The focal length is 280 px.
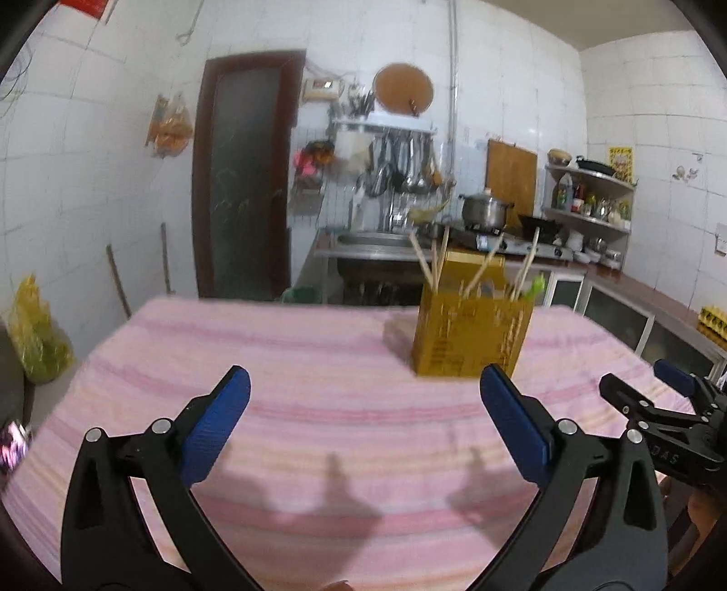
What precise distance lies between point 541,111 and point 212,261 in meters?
2.561

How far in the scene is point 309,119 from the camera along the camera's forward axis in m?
1.367

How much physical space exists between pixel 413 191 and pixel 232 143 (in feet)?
3.652

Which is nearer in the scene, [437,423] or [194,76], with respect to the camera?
[437,423]

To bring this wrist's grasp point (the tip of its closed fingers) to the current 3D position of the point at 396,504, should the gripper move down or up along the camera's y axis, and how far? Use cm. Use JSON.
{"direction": "down", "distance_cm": 15.2}

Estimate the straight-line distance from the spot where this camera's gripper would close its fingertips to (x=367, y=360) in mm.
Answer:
279

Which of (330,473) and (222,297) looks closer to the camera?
(330,473)

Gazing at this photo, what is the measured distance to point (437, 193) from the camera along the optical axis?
157.3cm

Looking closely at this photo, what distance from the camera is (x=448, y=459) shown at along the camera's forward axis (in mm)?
238

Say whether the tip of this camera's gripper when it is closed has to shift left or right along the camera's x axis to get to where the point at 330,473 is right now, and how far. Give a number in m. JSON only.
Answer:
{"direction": "left", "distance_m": 0.030}

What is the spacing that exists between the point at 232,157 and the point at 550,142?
221.2 cm

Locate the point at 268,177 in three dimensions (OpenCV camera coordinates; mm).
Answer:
(-554, -652, 1479)

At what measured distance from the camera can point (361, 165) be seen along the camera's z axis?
140.3 centimetres

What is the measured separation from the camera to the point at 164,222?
1.454m

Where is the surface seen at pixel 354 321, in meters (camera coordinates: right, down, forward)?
(-0.016, 0.057, 0.511)

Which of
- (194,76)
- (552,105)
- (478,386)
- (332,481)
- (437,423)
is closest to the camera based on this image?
(332,481)

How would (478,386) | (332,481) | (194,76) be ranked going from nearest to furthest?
(332,481)
(478,386)
(194,76)

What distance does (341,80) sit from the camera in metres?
1.291

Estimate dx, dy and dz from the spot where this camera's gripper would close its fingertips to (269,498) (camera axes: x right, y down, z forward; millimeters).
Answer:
(-81, 146, 52)

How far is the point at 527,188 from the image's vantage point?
162.4 cm

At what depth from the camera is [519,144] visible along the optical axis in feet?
5.037

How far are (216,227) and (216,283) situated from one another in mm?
369

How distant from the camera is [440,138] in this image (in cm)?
148.1

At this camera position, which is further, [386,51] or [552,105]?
[552,105]

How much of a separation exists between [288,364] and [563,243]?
2.187 metres

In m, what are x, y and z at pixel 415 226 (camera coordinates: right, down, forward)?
(0.307, -0.371, 1.597)

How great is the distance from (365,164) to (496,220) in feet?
2.456
